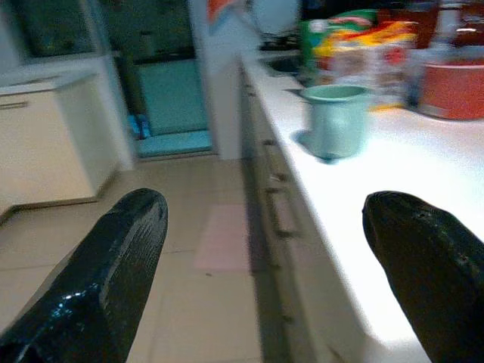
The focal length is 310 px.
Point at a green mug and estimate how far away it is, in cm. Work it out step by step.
Position in the image: (338, 110)
Opposite edges: (310, 122), (366, 122)
Size in pixels = 366 - 310 = 56 px
Actual size ~ 6.6 cm
Depth = focal length * actual size / size in pixels = 310 * 6.6 / 56 = 36.5 cm
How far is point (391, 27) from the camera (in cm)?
50.9
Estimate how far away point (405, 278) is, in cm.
8.0
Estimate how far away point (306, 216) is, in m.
0.334
